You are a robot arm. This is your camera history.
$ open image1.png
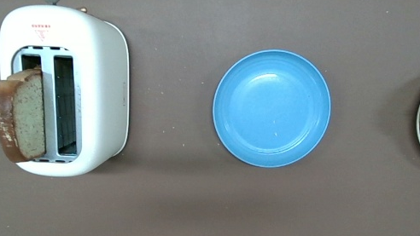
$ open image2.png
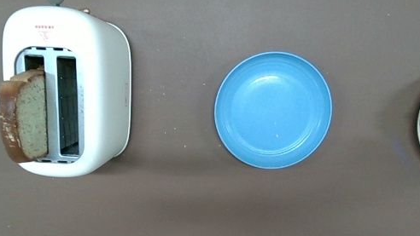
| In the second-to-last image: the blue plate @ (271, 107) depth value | 57.5 centimeters |
